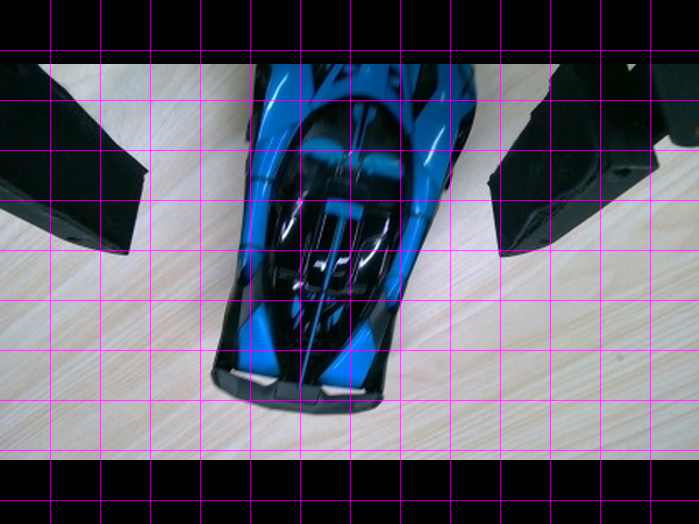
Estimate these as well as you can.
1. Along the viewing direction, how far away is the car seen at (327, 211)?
0.117 m
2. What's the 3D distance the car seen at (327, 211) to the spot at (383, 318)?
0.045 m
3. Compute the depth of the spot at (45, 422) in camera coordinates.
0.190 m
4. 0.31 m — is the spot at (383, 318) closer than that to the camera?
Yes
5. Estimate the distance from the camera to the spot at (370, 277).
0.127 m
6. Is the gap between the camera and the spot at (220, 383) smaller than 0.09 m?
No
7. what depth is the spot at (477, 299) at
0.167 m
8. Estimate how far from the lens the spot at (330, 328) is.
0.134 m
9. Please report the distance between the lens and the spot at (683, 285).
0.169 m
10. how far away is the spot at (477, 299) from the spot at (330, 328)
0.075 m
